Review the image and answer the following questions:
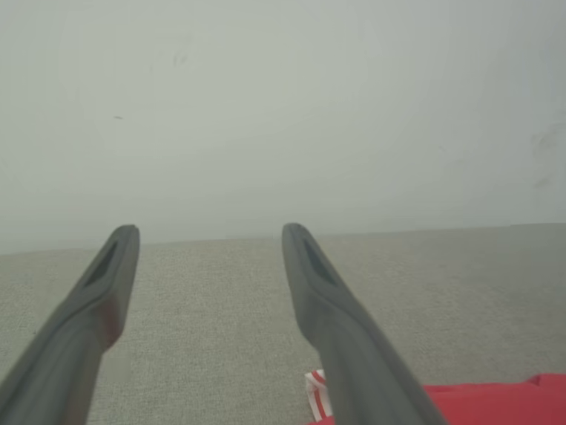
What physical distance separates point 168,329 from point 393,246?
327 mm

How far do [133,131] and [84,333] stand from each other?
22.95 inches

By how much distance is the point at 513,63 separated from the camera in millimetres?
725

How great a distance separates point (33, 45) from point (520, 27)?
0.827 meters

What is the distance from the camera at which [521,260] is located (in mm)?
506

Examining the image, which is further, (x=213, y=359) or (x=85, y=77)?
(x=85, y=77)

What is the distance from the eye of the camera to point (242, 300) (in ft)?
1.241

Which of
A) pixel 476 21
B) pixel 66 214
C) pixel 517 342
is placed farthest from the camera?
pixel 476 21

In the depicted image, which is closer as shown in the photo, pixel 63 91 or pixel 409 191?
pixel 63 91

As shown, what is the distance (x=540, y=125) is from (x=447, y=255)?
1.557 ft

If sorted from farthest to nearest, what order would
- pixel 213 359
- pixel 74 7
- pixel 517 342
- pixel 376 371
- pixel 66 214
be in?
pixel 66 214, pixel 74 7, pixel 517 342, pixel 213 359, pixel 376 371

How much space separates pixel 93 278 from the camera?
77mm

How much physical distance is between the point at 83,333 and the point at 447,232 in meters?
0.591

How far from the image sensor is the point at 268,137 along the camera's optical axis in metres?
0.649

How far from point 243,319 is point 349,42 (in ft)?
1.625

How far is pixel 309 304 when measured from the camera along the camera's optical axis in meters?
0.085

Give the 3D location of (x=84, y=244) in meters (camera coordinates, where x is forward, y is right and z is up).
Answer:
(0.631, -0.366, -0.059)

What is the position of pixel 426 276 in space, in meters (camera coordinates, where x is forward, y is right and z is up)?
(0.451, 0.164, -0.073)

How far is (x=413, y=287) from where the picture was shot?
0.423m

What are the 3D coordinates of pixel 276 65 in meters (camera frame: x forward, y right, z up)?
(0.605, -0.011, 0.244)

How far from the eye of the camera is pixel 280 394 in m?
0.276

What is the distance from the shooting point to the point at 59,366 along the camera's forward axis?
58 millimetres

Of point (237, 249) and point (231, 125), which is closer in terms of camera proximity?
point (237, 249)
